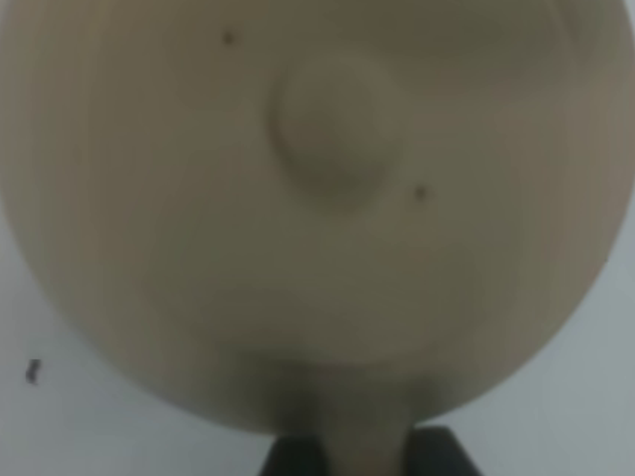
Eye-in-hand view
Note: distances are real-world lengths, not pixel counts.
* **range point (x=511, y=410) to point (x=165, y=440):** 5.8 in
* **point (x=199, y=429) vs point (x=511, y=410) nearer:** point (x=199, y=429)
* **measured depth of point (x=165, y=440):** 10.6 in
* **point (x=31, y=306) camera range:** 9.3 in
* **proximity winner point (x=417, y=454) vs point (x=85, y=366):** point (x=417, y=454)
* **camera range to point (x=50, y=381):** 9.6 in
